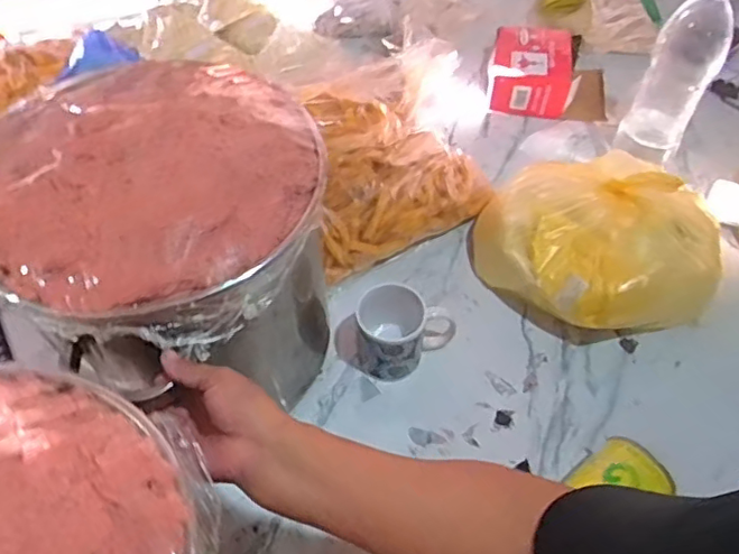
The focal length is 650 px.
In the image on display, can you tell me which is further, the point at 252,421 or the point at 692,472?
the point at 692,472

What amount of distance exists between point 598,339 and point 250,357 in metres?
0.46

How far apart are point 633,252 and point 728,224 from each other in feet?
0.96

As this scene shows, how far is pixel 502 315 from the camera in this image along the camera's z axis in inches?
33.17

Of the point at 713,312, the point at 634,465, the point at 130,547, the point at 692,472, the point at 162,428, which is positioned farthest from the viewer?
the point at 713,312

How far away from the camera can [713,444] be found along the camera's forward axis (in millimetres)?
734

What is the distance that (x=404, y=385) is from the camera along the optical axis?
77.7 centimetres

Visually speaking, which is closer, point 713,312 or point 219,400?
point 219,400

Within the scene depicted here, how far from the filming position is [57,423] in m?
0.42

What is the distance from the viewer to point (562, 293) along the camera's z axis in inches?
30.34

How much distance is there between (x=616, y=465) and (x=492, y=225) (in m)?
0.33

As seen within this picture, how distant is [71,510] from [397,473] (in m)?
0.20

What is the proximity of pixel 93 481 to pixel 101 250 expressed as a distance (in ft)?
0.58

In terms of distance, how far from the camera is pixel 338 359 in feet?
2.65

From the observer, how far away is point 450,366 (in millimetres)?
796

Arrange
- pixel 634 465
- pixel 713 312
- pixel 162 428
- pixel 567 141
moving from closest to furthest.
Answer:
pixel 162 428
pixel 634 465
pixel 713 312
pixel 567 141

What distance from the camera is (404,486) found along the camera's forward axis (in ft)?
1.43

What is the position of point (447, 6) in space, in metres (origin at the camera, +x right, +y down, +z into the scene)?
(0.150, -0.515, 1.225)

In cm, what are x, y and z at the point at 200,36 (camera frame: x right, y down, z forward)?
(-28.7, -41.0, 112.7)

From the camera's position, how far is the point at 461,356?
803 mm

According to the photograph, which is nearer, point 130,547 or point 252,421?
point 130,547

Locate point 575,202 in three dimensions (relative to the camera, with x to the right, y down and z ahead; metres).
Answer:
(0.257, -0.093, 0.791)

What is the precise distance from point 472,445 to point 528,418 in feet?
0.27
